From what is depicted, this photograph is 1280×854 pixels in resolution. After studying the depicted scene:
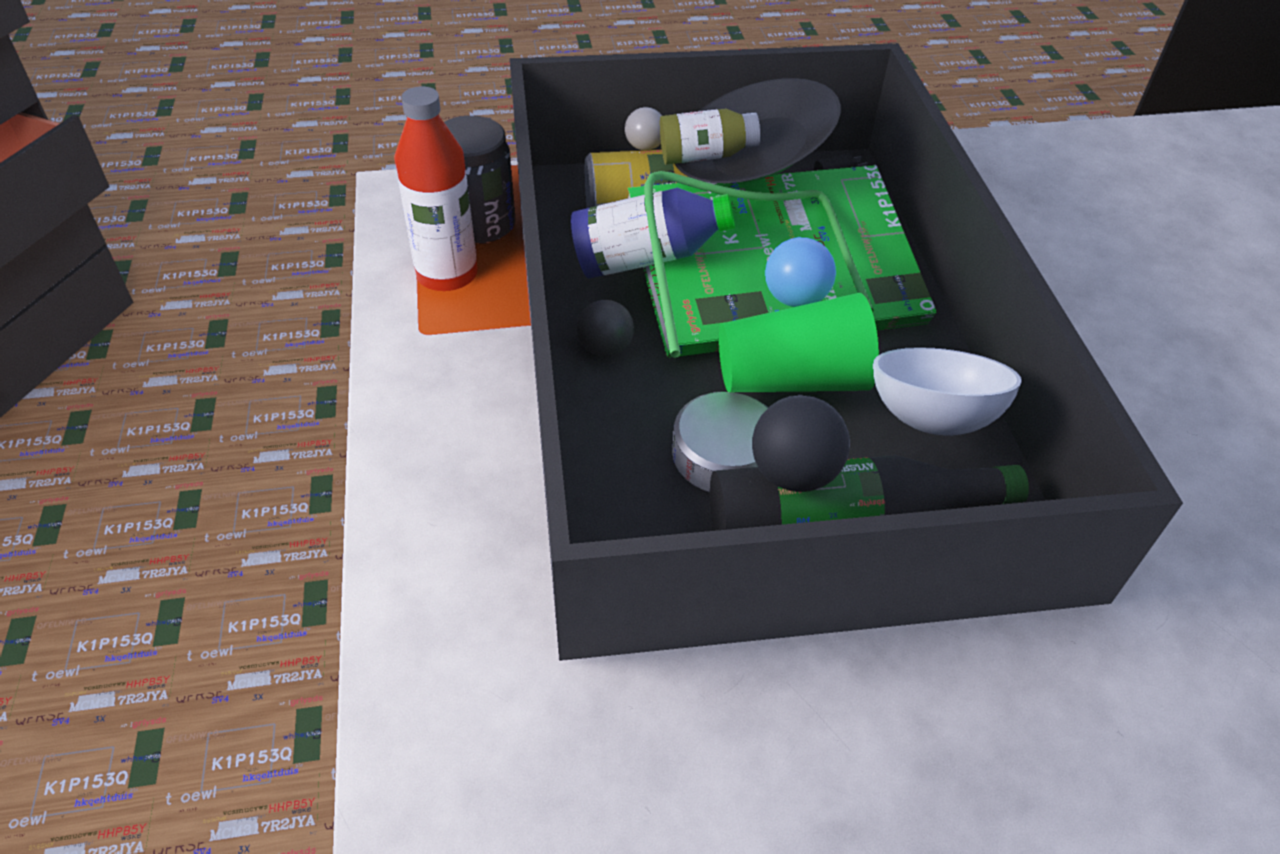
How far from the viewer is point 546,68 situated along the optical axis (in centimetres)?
98.0

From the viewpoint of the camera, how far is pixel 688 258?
0.879 meters

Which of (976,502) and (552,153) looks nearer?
(976,502)

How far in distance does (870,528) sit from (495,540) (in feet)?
0.929

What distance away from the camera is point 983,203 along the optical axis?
0.839 m

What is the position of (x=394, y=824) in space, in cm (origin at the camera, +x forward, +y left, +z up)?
(59.8, 14.9, -24.0)

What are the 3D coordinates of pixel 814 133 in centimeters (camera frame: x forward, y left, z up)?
(90.9, -16.1, 27.0)

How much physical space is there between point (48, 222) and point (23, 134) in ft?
0.715

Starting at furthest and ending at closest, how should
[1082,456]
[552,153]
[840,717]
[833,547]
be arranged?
1. [552,153]
2. [1082,456]
3. [840,717]
4. [833,547]

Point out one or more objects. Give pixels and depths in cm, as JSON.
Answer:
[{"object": "bottle", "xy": [861, 492], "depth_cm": 70.2}, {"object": "plate", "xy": [782, 131], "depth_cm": 93.7}]

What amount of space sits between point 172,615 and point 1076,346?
1.478 meters

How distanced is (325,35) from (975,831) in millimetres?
2987

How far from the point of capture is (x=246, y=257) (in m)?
2.265

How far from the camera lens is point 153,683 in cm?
156.0

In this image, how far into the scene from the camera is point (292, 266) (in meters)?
2.248

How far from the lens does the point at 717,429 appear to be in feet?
2.518

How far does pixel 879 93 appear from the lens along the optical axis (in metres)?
1.049

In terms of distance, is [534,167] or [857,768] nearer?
[857,768]
